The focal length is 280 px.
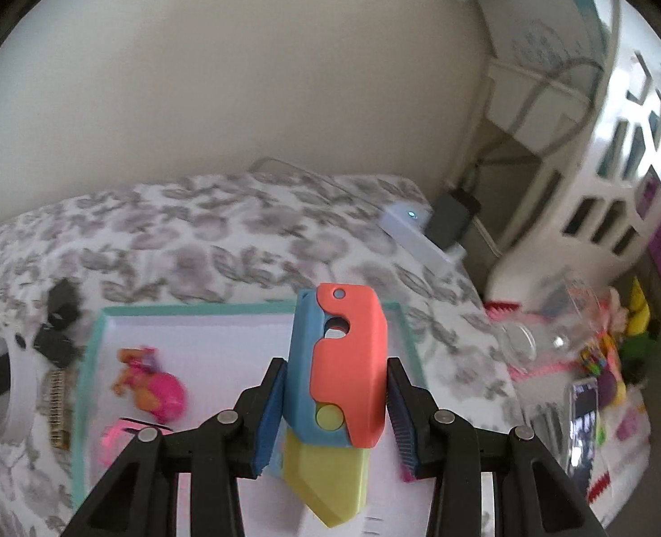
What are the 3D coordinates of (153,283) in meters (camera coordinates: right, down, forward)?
(-0.199, 0.013, 0.264)

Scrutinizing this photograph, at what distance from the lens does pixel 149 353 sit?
0.184 metres

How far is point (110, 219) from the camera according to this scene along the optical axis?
12.88 inches

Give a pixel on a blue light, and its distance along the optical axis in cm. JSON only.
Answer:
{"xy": [412, 214], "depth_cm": 35.2}

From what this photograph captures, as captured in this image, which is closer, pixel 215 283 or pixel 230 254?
pixel 215 283

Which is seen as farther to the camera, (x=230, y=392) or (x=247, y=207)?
(x=247, y=207)

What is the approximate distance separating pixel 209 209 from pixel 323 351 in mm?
323

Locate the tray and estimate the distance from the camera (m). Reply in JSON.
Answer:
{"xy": [193, 310], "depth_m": 0.223}

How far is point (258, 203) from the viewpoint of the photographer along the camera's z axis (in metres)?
0.375

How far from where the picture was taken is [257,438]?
0.068 m

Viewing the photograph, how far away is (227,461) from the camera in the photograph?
57 millimetres

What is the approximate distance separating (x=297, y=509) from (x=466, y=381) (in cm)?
19.6

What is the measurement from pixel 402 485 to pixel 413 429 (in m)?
0.157

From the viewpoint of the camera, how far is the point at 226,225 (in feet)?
1.108

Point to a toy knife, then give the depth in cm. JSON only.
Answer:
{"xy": [343, 361], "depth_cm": 10.4}

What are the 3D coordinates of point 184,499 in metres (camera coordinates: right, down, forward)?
(-0.114, 0.173, 0.131)

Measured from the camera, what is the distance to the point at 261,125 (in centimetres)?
41.0

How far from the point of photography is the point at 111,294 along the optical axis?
245 mm

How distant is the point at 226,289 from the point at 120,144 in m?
0.385

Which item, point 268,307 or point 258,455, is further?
point 268,307
